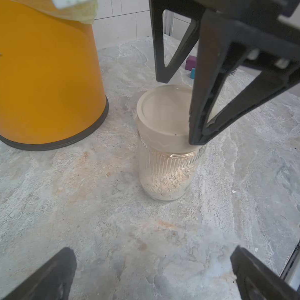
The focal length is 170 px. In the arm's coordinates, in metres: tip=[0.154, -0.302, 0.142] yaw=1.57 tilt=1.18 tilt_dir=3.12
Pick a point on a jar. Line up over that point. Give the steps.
Jar: at (166, 166)
Where the gripper would land: (148, 282)
Offset right in the picture ≈ 0.014 m
Offset up in the picture ≈ 0.089 m
Picture right, in the arm's axes = (cos(yaw), sin(yaw)) = (cos(1.57), sin(1.57)) = (0.001, 1.000)
Picture up, in the arm's axes = (-sin(yaw), cos(yaw)) = (-1.000, 0.001)
Move = offset right × picture right + offset up × picture up = 0.014 × (0.001, 1.000) + 0.089 × (-1.000, 0.001) = (-0.089, 0.014) m
Target = tip + move = (0.154, -0.302) + (-0.089, 0.014) = (0.065, -0.288) m
Length of the move = √((-0.089)² + 0.014²) = 0.090 m
Lined up to begin with (within 0.02 m)? 0.090 ≥ 0.02, so no
